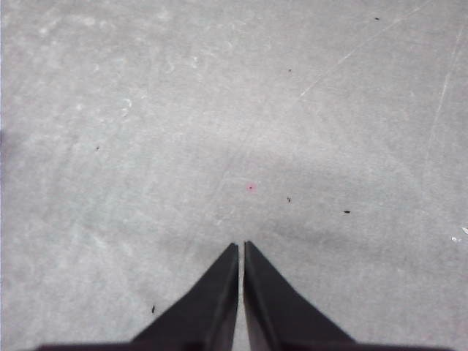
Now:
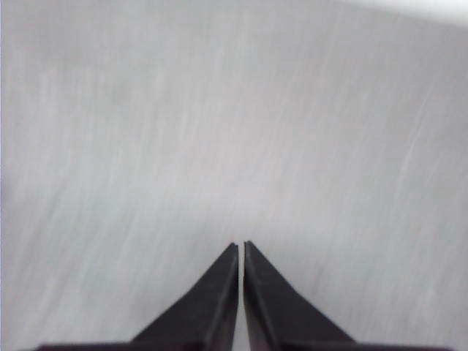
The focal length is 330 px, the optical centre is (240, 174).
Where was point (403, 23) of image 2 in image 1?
out of view
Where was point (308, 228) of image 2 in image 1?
[341, 156]
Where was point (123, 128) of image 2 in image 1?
[135, 55]
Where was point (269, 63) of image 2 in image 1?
out of view
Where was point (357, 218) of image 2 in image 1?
[396, 143]
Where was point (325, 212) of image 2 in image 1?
[360, 138]
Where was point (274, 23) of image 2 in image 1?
out of view
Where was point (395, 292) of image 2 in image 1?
[434, 220]
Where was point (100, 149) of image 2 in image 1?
[114, 81]
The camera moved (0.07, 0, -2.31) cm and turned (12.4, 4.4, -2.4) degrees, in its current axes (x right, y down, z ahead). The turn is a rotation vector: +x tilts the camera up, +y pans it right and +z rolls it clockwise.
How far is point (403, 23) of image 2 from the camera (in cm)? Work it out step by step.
In image 1: out of view, so can't triangulate
Depth ≈ 60.1 cm
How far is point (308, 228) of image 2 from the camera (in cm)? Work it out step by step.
In image 1: (341, 156)
Lens distortion: small
Without the rotation = (341, 156) rotated by (-12.4, -4.4, 2.4) degrees = (314, 231)
Parallax in x = 314 − 308 = 6 px, too small to triangulate
Depth ≈ 34.7 cm
